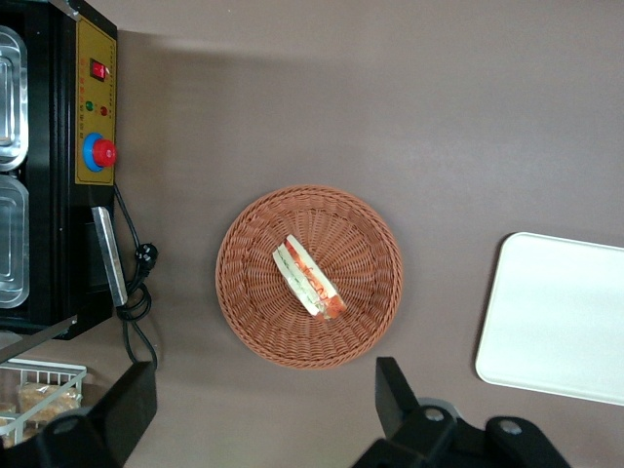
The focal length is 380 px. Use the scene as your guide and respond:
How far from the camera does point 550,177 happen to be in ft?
2.01

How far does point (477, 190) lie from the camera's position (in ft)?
2.04

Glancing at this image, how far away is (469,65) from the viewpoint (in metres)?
0.60

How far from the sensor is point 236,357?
0.67 m

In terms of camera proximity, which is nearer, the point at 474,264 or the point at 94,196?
the point at 94,196

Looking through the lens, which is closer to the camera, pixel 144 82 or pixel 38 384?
pixel 144 82

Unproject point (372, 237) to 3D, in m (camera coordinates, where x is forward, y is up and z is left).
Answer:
(0.606, 0.003, -0.093)

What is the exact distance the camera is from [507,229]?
625 millimetres

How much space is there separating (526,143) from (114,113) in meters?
0.68

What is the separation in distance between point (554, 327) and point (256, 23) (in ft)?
2.32

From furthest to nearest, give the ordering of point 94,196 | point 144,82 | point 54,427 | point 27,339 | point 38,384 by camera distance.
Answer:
1. point 38,384
2. point 144,82
3. point 94,196
4. point 27,339
5. point 54,427

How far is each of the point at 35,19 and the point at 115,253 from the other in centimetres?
31.5

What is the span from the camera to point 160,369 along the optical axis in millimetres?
680

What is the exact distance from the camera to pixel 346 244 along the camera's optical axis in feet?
2.05

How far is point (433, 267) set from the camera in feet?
2.09

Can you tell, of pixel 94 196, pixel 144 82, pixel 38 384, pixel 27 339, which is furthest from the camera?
pixel 38 384

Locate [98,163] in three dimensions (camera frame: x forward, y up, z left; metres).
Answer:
(0.572, 0.115, 0.329)

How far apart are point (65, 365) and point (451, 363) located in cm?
69.0

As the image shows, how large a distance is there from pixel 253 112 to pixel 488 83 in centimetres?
38.3

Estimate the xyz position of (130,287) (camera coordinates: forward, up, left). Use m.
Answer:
(0.628, -0.080, 0.308)

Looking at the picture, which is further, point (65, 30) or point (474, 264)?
point (474, 264)

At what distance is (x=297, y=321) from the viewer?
0.64 meters

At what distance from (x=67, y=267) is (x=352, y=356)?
441 mm
